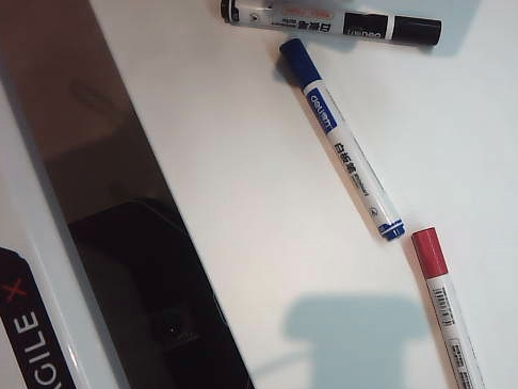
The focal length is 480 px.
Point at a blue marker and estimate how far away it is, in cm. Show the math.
Location: (374, 197)
Edge pixels: (286, 41), (396, 237)
Apparent size = sqrt((396 - 286)^2 + (237 - 41)^2) = 225 px
Physical size ≈ 14.5 cm
Depth = focal length * physical size / apparent size = 480 * 14.5 / 225 = 30.9 cm
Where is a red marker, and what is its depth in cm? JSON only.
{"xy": [426, 244], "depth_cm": 30.8}
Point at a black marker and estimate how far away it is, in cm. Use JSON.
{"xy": [407, 32], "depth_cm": 32.0}
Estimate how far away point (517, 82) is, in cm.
33.3
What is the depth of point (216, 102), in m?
0.32
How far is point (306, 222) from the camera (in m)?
0.32
